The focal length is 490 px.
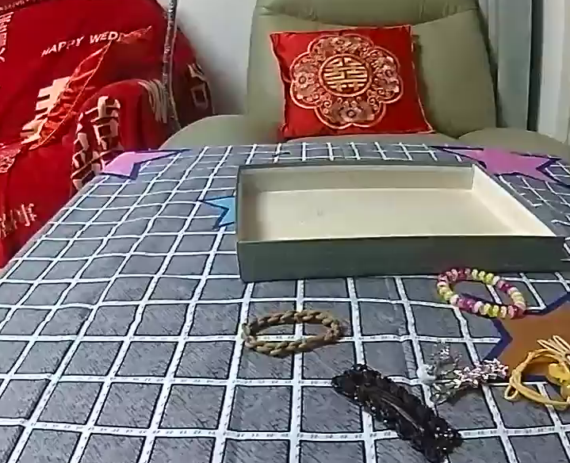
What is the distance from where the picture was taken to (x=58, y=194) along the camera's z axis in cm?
121.6

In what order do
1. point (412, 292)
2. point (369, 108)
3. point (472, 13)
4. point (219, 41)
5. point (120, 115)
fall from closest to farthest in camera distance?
point (412, 292)
point (120, 115)
point (369, 108)
point (472, 13)
point (219, 41)

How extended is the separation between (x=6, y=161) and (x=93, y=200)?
880 mm

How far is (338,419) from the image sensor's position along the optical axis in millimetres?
253

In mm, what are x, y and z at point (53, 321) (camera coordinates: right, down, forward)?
(-181, 65, 349)

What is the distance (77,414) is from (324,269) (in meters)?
0.217

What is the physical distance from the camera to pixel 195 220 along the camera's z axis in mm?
514

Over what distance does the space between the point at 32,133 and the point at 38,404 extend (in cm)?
159.3

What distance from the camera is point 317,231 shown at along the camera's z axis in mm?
468

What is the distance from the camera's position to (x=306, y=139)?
1313 mm

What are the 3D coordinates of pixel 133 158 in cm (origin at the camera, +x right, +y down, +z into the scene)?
(-24.3, -12.7, 77.4)

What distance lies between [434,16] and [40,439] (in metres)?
1.619

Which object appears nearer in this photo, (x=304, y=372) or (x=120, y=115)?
(x=304, y=372)

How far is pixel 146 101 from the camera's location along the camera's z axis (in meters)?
1.174

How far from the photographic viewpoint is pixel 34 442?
234mm

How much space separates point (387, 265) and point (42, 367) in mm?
274

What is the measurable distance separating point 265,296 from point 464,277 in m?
0.166

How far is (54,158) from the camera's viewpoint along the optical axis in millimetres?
1216

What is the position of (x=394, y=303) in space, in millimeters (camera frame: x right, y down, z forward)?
(82, 51, 358)

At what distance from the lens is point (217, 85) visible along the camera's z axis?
1988 millimetres

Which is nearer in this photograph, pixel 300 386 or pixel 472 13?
pixel 300 386

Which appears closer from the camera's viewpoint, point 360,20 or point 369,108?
point 369,108

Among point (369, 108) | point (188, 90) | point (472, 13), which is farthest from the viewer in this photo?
point (188, 90)
